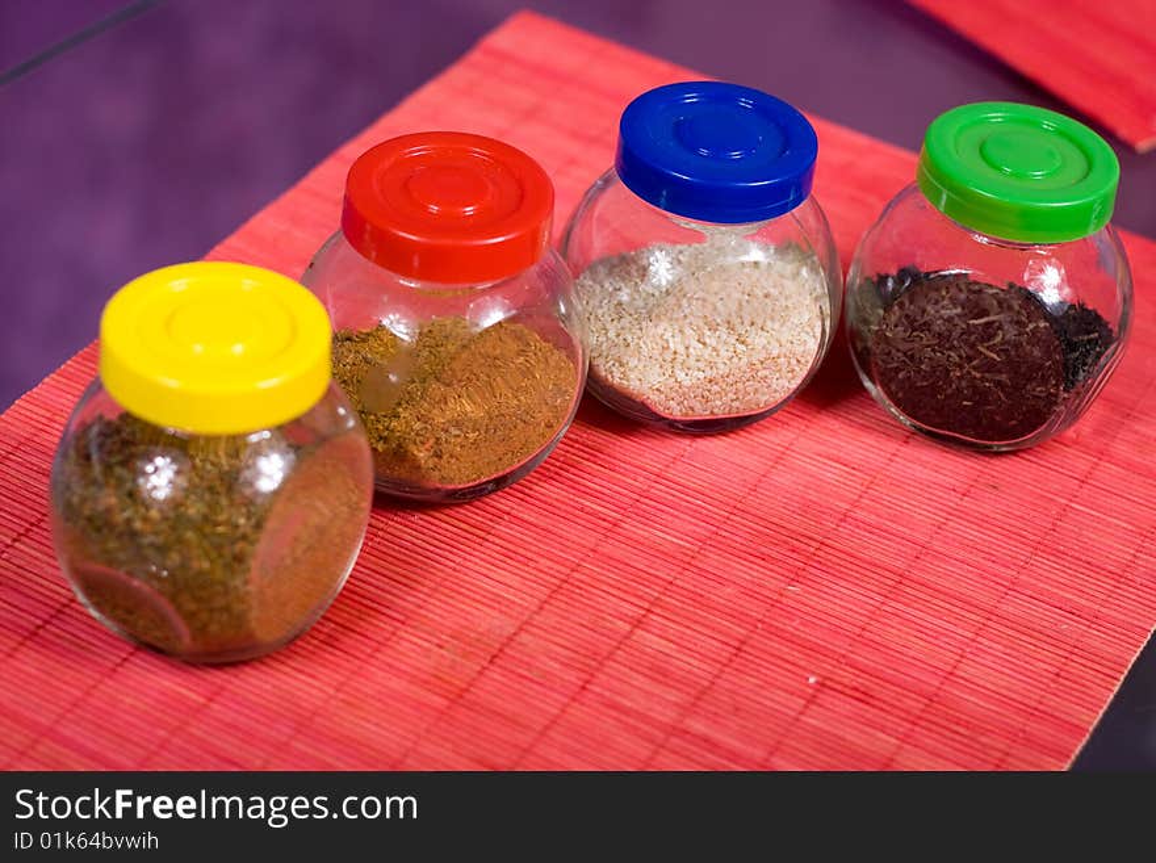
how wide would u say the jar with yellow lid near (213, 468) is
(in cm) 7.0 cm
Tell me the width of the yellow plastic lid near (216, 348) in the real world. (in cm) 5.0 cm
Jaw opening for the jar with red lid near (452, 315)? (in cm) 6.0 cm
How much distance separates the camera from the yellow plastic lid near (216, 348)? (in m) 0.519 m
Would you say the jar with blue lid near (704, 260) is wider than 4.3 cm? Yes
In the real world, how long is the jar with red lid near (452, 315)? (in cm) 9.0 cm
